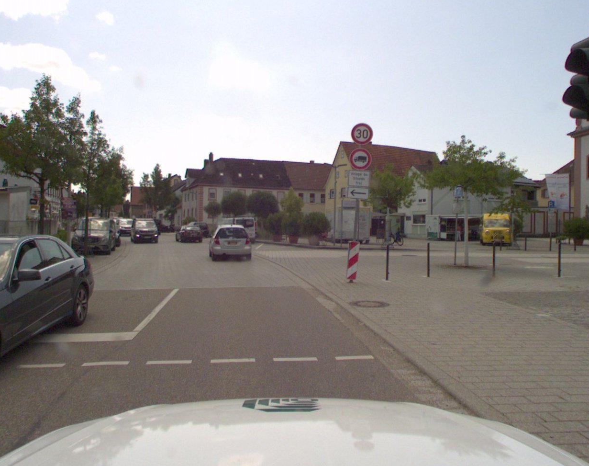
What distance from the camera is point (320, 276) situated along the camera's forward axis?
13996 mm

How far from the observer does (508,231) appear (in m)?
35.0

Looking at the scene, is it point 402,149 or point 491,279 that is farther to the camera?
point 402,149

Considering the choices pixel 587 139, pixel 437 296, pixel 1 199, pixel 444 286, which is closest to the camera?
pixel 437 296

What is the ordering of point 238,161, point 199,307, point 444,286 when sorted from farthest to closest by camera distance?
point 238,161 > point 444,286 > point 199,307

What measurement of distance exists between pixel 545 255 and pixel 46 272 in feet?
80.7

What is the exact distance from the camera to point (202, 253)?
84.2ft

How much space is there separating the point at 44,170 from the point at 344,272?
10.5m

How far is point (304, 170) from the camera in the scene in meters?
77.7

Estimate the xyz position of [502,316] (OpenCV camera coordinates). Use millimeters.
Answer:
(3361, 1343, 7760)

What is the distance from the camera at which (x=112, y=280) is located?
13.1m

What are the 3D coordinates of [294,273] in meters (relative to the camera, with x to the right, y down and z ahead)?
(-0.04, 1.27, 14.98)

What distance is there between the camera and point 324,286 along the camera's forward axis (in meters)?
11.5

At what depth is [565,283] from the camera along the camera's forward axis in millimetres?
12294

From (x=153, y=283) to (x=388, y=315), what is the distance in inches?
285

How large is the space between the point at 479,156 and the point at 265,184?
55.9 m

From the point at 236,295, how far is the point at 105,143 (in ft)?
50.4

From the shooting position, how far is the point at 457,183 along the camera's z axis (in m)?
16.3

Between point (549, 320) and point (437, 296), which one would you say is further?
point (437, 296)

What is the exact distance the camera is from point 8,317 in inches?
189

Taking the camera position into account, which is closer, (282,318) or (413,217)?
(282,318)

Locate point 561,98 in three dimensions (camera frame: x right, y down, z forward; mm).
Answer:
(2029, -1015, 3626)

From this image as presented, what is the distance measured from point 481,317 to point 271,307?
352 centimetres
